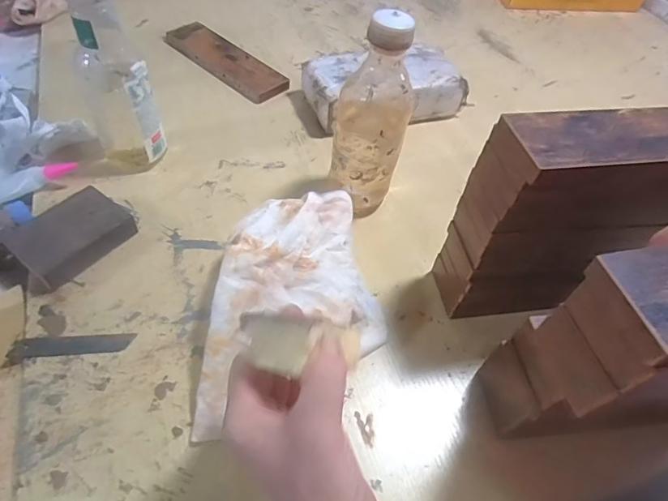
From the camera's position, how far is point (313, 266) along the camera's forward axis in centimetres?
40.5

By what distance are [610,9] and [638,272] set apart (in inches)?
37.21

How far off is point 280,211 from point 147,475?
9.57 inches

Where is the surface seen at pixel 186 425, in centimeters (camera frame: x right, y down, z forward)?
(-11.9, 14.0, 36.2)

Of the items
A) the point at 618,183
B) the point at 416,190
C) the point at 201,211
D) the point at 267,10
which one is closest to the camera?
the point at 618,183

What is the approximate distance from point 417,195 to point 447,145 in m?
0.114

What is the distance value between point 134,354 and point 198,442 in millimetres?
100

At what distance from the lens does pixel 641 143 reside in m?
0.319

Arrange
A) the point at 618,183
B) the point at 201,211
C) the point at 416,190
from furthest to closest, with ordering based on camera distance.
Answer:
the point at 416,190 → the point at 201,211 → the point at 618,183

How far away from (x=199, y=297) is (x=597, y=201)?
349 millimetres

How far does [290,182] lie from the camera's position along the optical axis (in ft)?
1.802

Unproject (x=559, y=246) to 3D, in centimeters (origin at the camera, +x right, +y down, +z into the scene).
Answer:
(19.0, -0.4, 38.0)

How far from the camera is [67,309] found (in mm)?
415

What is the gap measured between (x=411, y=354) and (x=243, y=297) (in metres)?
0.165

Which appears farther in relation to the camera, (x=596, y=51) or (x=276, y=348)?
(x=596, y=51)

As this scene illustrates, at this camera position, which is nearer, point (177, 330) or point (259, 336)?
point (259, 336)

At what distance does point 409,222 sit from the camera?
52.4cm

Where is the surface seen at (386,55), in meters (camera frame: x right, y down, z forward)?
(0.046, -0.170, 0.393)

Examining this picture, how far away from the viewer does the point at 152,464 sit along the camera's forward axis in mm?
342

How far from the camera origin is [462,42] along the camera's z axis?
0.801 m

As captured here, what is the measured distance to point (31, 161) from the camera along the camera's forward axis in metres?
0.520

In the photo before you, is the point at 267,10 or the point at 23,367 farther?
the point at 267,10

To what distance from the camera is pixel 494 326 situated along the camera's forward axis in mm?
445
